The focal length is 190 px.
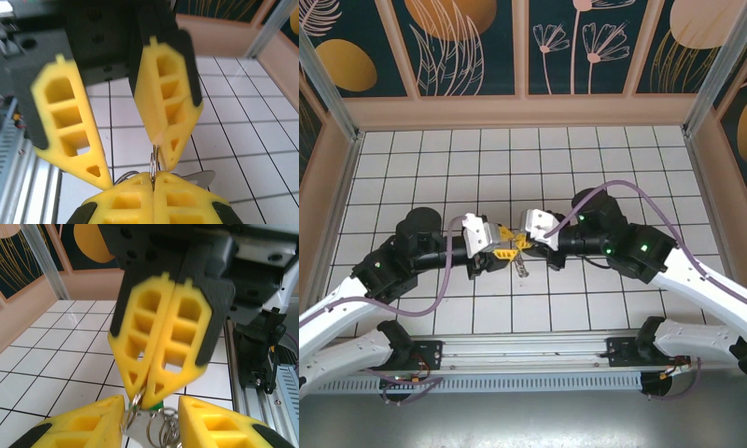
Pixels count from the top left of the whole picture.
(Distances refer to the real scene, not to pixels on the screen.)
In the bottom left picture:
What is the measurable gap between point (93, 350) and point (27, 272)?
455 millimetres

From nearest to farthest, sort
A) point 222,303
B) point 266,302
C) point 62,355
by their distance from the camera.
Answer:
point 222,303
point 266,302
point 62,355

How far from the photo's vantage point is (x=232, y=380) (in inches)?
16.69

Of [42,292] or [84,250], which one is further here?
[42,292]

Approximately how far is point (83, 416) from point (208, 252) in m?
0.088

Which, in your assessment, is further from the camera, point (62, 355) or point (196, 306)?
point (62, 355)

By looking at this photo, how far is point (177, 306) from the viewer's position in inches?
3.39

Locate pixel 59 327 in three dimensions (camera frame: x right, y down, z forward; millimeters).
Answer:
(-323, -35, 671)

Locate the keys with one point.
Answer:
[158,405]

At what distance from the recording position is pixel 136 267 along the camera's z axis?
3.59 inches

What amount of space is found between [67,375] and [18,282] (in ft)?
1.463

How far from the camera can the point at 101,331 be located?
24.43 inches

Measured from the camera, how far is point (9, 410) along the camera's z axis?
0.438 m

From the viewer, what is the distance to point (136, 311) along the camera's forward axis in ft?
0.294

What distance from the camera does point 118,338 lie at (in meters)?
0.092

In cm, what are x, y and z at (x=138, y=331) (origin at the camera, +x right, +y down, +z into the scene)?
(-0.6, -0.3, 9.9)

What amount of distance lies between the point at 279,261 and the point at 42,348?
653 mm

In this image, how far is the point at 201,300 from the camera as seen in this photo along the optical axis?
0.083 m
